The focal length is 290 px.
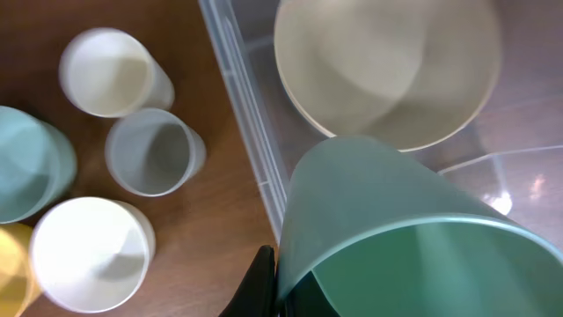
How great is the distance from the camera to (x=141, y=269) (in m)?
0.326

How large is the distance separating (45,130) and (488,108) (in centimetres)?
49.4

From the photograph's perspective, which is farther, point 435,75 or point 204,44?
point 204,44

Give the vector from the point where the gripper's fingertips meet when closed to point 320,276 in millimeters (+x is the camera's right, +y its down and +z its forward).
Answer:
(18, 19, 33)

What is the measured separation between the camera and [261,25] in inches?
13.13

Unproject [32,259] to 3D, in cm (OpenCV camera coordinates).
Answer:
(-25.6, 10.2, 28.8)

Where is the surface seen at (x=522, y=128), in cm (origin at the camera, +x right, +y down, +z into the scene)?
(28.5, -3.7, 33.7)

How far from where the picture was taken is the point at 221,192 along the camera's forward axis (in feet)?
1.106

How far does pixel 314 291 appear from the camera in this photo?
6.4cm

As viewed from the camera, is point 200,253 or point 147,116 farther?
point 200,253

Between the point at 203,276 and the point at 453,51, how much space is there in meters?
0.366

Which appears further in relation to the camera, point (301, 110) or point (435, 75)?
point (435, 75)

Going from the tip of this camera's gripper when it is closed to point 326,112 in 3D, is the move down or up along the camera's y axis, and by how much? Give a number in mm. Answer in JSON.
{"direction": "up", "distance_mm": 84}

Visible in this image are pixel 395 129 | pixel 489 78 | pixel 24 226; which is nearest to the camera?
pixel 489 78

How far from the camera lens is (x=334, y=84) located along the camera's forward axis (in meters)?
0.326

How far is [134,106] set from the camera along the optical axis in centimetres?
25.1

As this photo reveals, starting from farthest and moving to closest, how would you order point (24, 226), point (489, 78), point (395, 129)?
point (24, 226) > point (395, 129) > point (489, 78)

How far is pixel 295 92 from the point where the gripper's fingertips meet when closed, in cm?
20.1

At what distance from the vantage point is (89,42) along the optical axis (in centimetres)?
25.3

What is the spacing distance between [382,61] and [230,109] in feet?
0.604

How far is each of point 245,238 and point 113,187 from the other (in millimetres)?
168

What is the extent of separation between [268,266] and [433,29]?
318mm

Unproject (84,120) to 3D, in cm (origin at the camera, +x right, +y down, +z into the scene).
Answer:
(-23.6, -4.6, 33.5)

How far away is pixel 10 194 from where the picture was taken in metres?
0.329

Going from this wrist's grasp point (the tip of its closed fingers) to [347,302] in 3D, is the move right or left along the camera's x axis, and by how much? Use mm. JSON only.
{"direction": "right", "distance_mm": 27}

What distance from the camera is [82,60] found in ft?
0.853

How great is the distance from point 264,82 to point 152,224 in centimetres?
21.4
